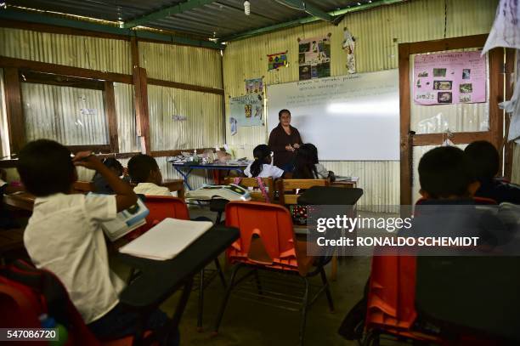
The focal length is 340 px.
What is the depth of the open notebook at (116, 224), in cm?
118.8
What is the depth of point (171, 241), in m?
0.956
